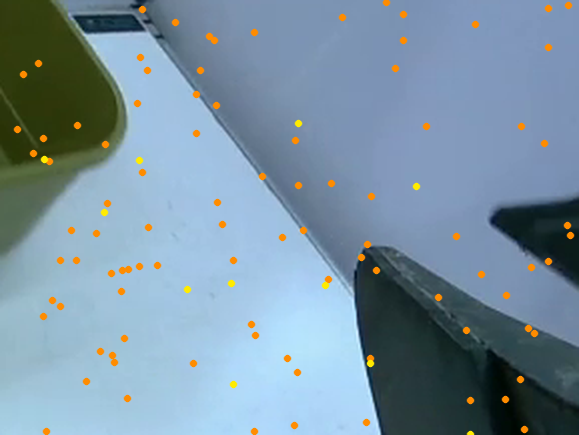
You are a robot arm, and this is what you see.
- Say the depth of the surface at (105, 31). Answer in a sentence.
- The surface at (105, 31) sits 943 mm from the camera.
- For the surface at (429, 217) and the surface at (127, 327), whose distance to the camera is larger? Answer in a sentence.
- Of the surface at (429, 217) and the surface at (127, 327), the one farther from the camera is the surface at (429, 217).
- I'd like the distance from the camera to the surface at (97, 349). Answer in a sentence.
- The surface at (97, 349) is at a depth of 649 mm.
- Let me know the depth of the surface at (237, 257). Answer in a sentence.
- The depth of the surface at (237, 257) is 830 mm.
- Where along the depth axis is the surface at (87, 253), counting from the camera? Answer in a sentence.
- From where the picture was taken, the surface at (87, 253) is about 703 mm away.
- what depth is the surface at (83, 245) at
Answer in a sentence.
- In this image, the depth of the surface at (83, 245) is roughly 707 mm.
